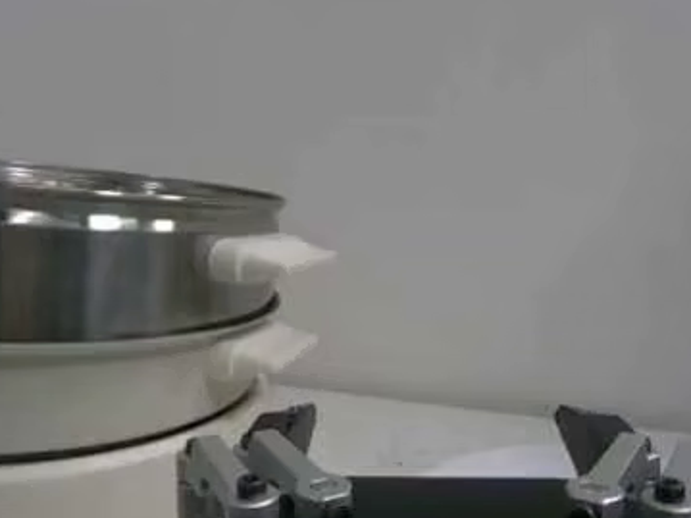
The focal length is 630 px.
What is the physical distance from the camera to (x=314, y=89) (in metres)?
0.68

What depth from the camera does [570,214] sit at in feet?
2.05

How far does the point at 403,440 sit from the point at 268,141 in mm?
344

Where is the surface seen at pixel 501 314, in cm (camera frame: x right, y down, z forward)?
(16.5, 5.9, 65.0)

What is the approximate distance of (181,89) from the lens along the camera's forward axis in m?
0.71

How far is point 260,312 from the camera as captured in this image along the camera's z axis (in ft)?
1.30

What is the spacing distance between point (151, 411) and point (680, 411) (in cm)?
52.8

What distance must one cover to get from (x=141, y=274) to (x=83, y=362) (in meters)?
0.05

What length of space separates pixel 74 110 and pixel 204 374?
50.3 centimetres

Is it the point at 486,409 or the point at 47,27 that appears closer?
the point at 486,409

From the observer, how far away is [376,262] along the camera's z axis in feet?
2.23

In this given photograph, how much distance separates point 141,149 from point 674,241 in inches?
22.89

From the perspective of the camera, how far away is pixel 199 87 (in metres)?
0.71

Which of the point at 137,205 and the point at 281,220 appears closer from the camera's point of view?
the point at 137,205

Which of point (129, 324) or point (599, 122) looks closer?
point (129, 324)

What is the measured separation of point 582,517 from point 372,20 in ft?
1.96

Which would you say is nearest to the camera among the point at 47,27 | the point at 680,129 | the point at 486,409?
the point at 680,129

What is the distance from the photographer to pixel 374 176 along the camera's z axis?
0.67 metres

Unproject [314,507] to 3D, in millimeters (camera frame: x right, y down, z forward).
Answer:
(-7, 57, 144)

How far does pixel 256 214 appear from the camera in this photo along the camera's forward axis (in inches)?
14.77

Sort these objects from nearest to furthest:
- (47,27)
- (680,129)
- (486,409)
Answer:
1. (680,129)
2. (486,409)
3. (47,27)

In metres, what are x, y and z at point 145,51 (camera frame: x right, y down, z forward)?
(-0.217, -0.228, 0.718)

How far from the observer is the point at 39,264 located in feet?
0.95
